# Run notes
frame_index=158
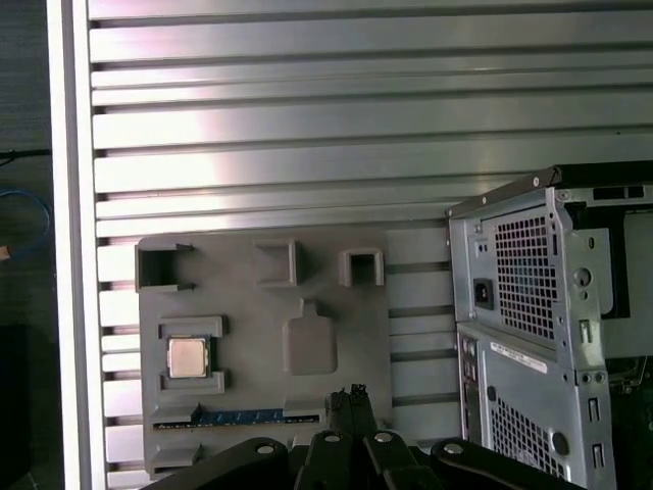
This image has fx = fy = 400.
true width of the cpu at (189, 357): 3.3 centimeters
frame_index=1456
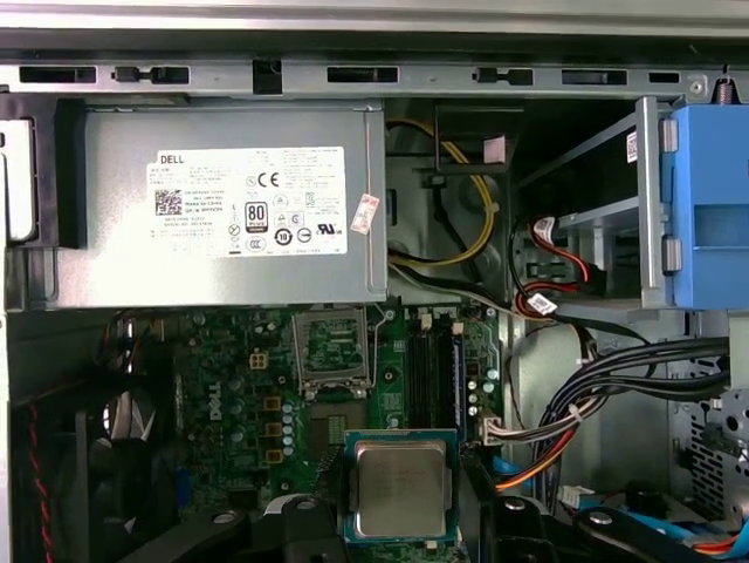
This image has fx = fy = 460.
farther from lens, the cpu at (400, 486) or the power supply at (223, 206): The power supply
